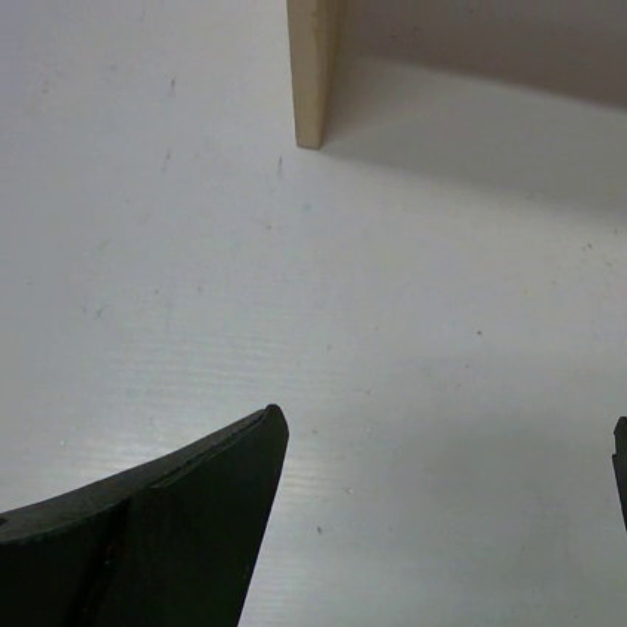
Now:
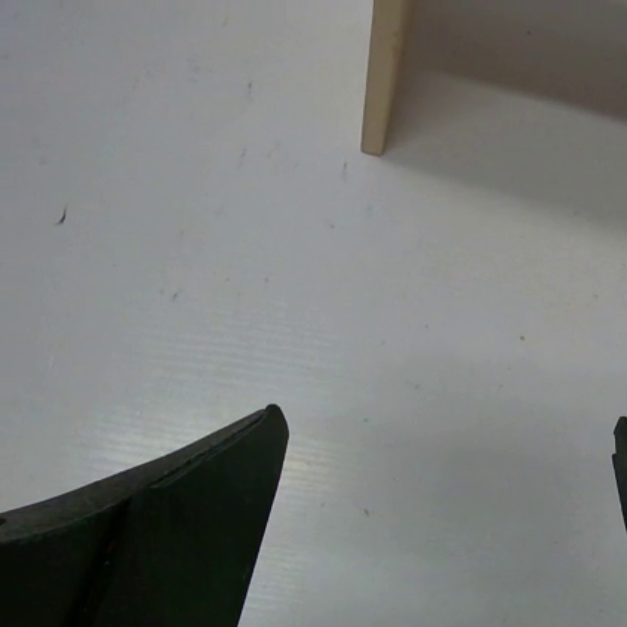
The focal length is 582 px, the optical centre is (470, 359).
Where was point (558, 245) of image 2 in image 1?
[512, 232]
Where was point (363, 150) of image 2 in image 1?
[299, 144]
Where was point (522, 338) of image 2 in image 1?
[479, 333]
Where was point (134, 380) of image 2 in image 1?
[56, 406]
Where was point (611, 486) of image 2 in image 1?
[582, 483]
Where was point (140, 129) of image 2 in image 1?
[52, 136]
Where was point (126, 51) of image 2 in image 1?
[33, 51]
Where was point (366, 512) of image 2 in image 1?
[320, 530]
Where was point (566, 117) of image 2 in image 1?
[515, 98]
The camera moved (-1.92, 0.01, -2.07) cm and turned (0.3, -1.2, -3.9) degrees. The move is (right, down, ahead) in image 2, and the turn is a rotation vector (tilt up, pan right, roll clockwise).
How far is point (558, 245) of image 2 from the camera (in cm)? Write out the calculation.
Match in image 1: (512, 232)
Lens distortion: small
With the camera's turn undone = (512, 232) rotated by (-0.3, 1.2, 3.9) degrees = (533, 239)
Shift in x = 533 − 558 = -25 px
Pixels from centre = 533 − 470 = 63 px
Depth = (focal length × move right − pixels from centre × move ahead) / shift = (582 × (-1.92) − 63 × (-2.07)) / (-25) = (-1117.44 − (-130.41)) / (-25) = -987.03 / (-25) = 39.5 cm
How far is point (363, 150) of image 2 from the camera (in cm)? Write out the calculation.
Match in image 1: (299, 144)
Lens distortion: small
With the camera's turn undone = (299, 144) rotated by (-0.3, 1.2, 3.9) degrees = (327, 138)
Shift in x = 327 − 363 = -36 px
Pixels from centre = 327 − 470 = -143 px
Depth = (focal length × move right − pixels from centre × move ahead) / shift = (582 × (-1.92) − (-143) × (-2.07)) / (-36) = (-1117.44 − 296.01) / (-36) = -1413.45 / (-36) = 39.3 cm
